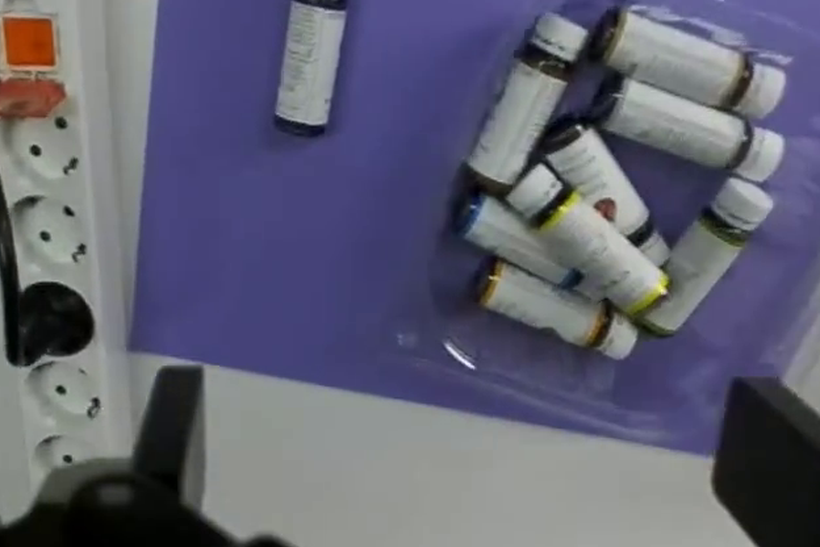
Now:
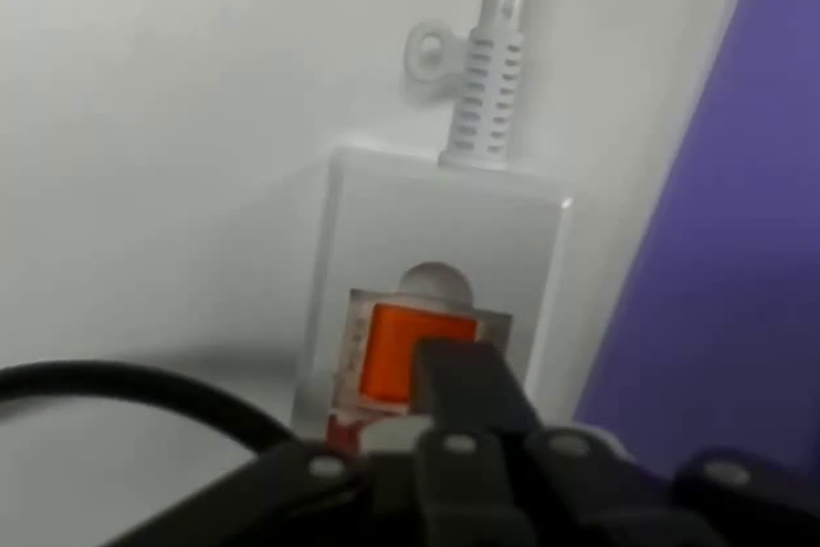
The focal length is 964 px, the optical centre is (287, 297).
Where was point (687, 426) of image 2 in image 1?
[209, 66]
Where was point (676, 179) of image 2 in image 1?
out of view
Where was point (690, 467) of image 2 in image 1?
on the gripper
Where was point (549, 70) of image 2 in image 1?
out of view
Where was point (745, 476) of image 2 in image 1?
on the gripper
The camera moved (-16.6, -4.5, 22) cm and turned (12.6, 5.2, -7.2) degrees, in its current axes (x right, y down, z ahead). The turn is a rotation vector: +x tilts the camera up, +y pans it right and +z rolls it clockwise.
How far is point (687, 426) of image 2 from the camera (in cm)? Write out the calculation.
Same point in image 1: (209, 66)
Lens distortion: small
Corrected for the turn = (209, 66) rotated by (-12.6, -5.2, 7.2) degrees = (139, 267)
Parallax in x = 139 - 687 = -548 px
Pixels from centre = 139 - 287 = -148 px
Depth = (focal length * move right - pixels from centre * move ahead) / parallax = (964 * (-16.6) - (-148) * 22) / (-548) = (-16002.4 - (-3256)) / (-548) = -12746.4 / (-548) = 23.3 cm
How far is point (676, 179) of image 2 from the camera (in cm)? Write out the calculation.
Same point in image 1: out of view, so can't triangulate
Depth ~ 22.4 cm
